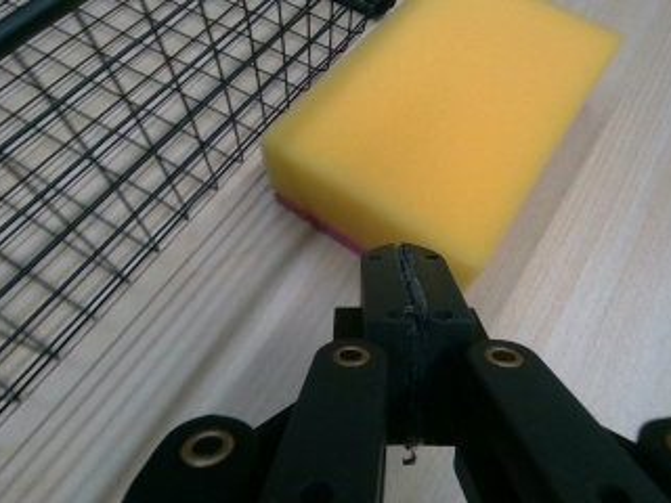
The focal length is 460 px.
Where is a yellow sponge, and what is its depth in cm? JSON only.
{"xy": [405, 151], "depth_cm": 12.3}
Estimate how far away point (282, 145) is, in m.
0.124
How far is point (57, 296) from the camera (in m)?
0.133
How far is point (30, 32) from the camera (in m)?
0.070
